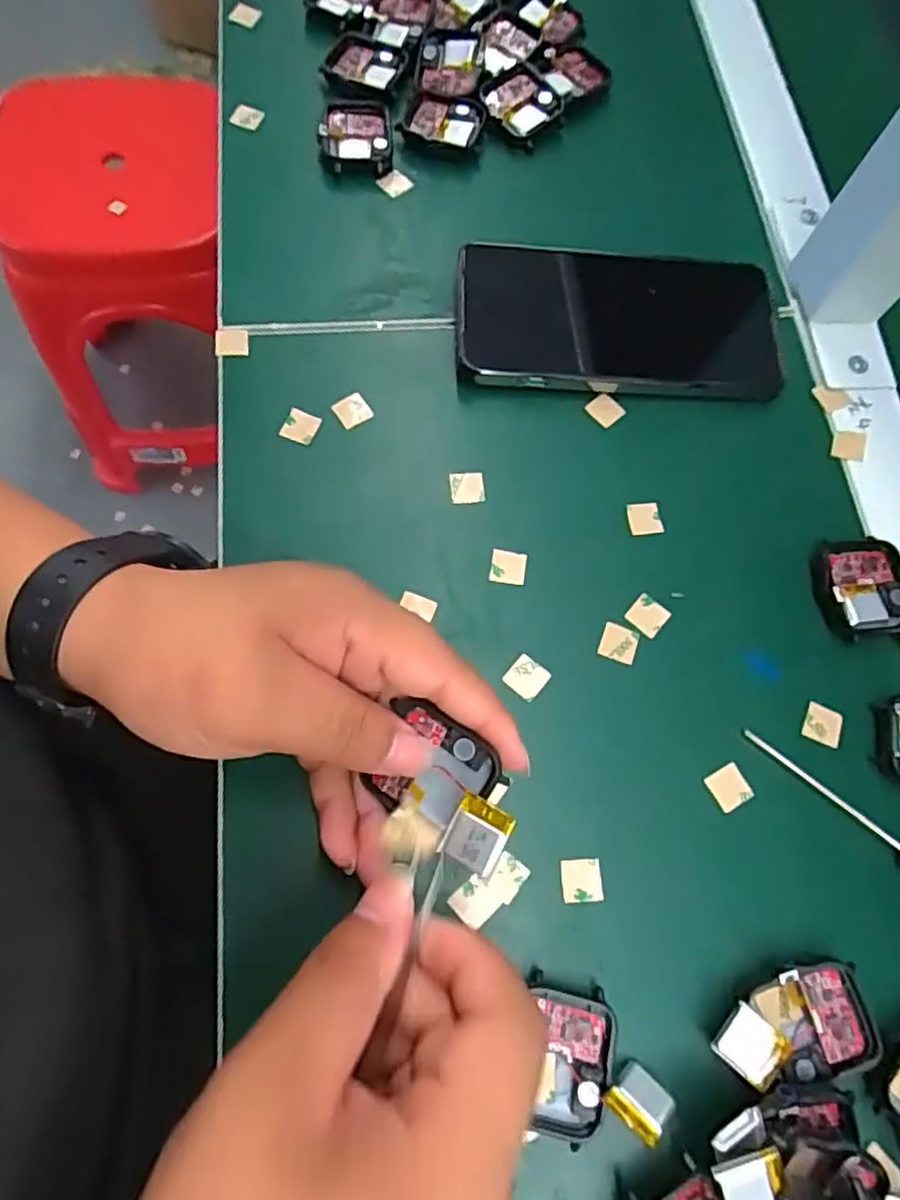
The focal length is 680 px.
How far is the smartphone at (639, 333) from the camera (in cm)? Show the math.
Edge pixels: (455, 312), (776, 337)
True span across the view ≈ 16.0 cm
Span in pixels = √((776 - 455)² + (337 - 312)²) = 322 px
Distance = focal length × true span / span in pixels = 680 × 16.0 / 322 = 33.8 cm
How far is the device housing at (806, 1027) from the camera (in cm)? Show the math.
Edge pixels: (711, 1050), (866, 1009)
True span across the view ≈ 5.7 cm
Span in pixels = √((866 - 711)² + (1050 - 1009)²) = 160 px
Distance = focal length × true span / span in pixels = 680 × 5.7 / 160 = 24.2 cm
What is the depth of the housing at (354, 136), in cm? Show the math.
Edge pixels: (317, 136), (391, 136)
True span across the view ≈ 4.1 cm
Span in pixels = 391 - 317 = 74 px
Distance = focal length × true span / span in pixels = 680 × 4.1 / 74 = 37.7 cm
